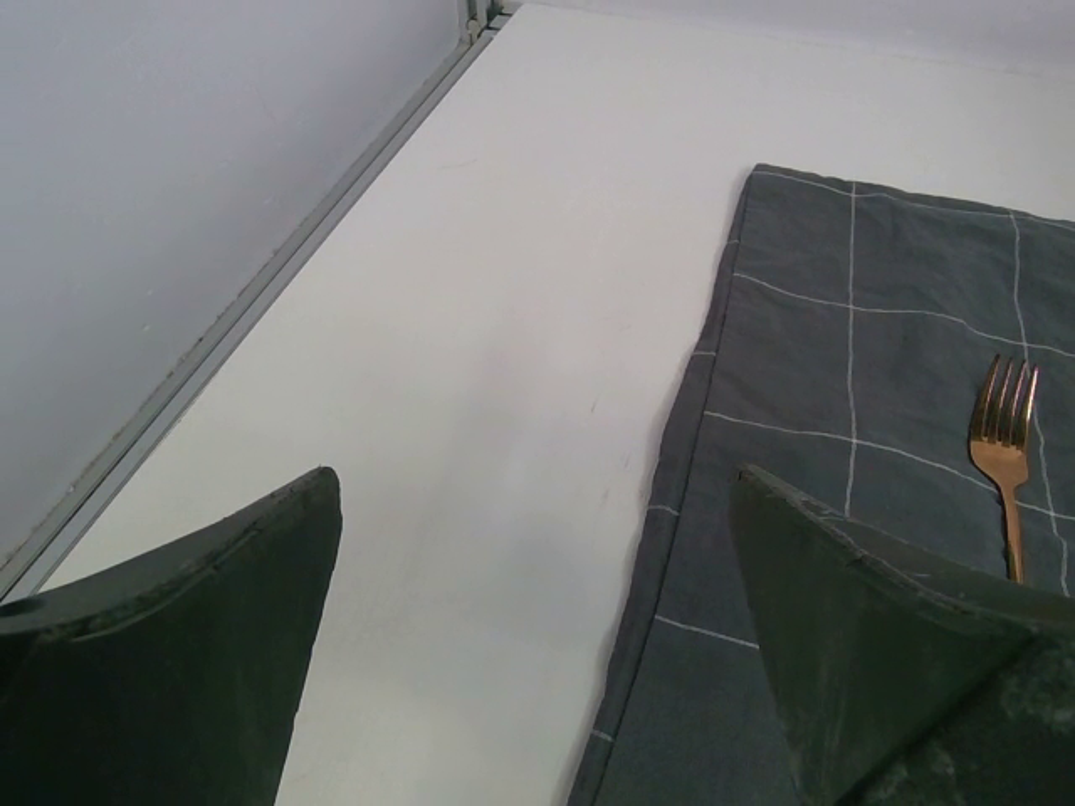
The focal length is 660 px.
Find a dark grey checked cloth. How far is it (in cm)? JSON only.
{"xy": [867, 301], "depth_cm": 33.7}
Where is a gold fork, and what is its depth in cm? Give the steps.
Pixel: (1005, 403)
Edge pixels: (976, 466), (1026, 469)
Size in the image = √((1026 - 976)² + (469 - 466)²) = 50 px
Physical size ≈ 2.1 cm
Distance = focal length × physical size / size in the image = 660 × 2.1 / 50 = 27.7 cm
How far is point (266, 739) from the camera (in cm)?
10.9
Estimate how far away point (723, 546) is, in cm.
25.4
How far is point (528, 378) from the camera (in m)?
0.314
